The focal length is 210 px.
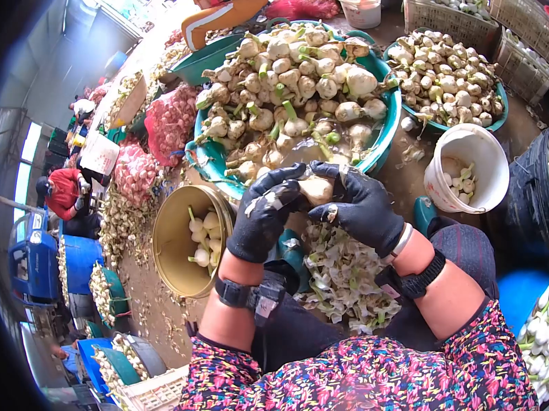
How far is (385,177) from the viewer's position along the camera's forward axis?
679 millimetres

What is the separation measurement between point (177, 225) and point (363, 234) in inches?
23.27

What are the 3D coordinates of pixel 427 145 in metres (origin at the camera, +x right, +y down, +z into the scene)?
(0.585, -0.240, 0.640)

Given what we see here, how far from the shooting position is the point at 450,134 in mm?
413

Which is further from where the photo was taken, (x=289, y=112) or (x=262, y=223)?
(x=289, y=112)

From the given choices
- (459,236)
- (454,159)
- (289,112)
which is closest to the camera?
(459,236)

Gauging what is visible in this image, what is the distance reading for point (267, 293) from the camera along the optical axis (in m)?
0.27

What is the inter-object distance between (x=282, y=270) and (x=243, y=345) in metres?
0.31

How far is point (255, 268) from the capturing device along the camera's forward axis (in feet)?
0.96

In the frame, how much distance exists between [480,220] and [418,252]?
0.67 meters

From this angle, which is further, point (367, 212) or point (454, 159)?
point (454, 159)

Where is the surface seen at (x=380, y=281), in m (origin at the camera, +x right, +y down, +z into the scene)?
(0.152, 0.113, 0.267)

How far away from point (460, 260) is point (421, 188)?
51.7 centimetres

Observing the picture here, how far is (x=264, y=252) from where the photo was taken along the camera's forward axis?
0.29 metres

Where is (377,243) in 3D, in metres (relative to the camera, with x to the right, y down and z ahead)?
(0.118, 0.045, 0.222)

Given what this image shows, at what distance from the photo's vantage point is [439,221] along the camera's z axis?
438 millimetres

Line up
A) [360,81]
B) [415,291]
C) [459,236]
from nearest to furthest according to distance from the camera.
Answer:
[415,291] < [459,236] < [360,81]

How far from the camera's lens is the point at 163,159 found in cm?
112.6

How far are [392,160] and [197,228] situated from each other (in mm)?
737

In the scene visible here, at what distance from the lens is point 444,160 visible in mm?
589

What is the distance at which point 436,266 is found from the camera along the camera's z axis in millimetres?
187

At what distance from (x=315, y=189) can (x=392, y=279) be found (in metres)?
0.17

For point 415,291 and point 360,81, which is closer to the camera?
point 415,291
